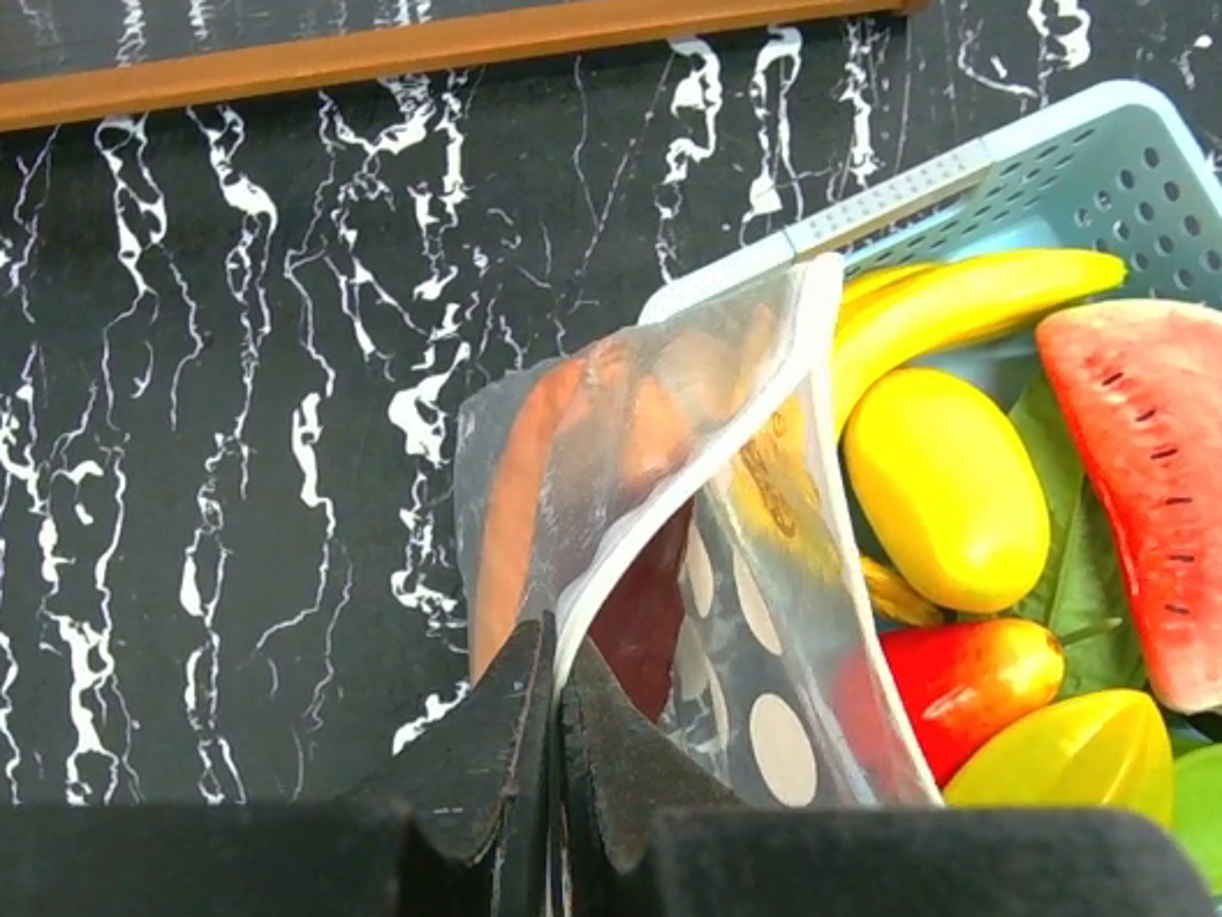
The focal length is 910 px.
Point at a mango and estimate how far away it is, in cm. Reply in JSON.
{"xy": [945, 485], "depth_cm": 31.2}
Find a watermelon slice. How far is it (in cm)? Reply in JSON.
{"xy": [1193, 408], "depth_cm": 31.0}
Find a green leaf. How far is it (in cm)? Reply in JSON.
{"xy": [1079, 593], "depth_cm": 32.7}
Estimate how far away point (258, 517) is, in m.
0.415
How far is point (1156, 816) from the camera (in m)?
0.284
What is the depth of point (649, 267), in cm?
41.4
